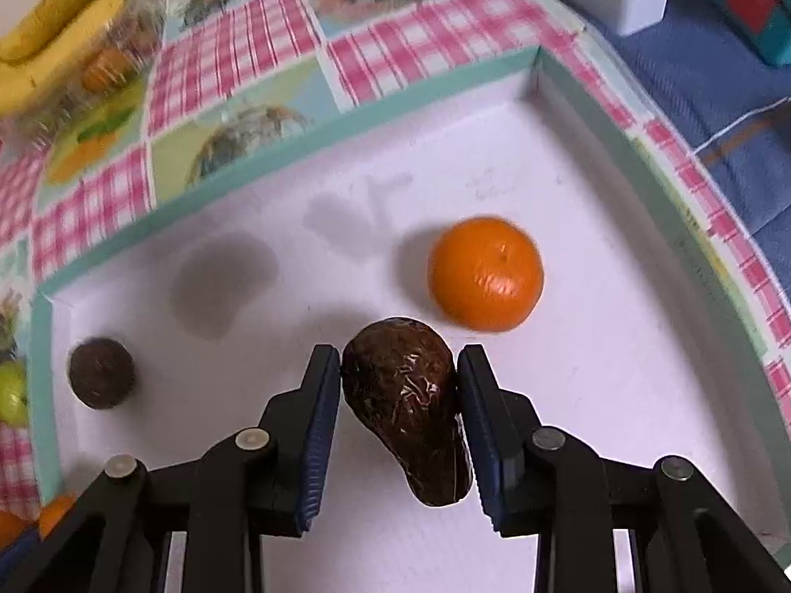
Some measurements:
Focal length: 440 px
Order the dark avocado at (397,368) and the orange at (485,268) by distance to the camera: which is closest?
The dark avocado.

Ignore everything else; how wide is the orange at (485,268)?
I'd estimate 1.5 inches.

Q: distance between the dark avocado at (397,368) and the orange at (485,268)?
Around 1.8 inches, point to point.

